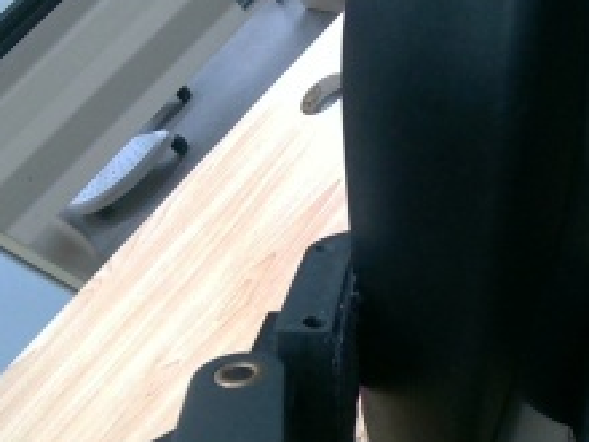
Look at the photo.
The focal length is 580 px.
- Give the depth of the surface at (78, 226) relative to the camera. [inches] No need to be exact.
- 82 inches
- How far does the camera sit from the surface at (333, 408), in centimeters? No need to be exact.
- 7 centimeters
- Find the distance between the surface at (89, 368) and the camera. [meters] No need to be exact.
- 0.48 meters
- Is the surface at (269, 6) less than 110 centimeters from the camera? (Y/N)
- N
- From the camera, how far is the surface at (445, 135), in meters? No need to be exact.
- 0.06 meters
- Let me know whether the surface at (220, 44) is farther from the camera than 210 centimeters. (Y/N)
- N
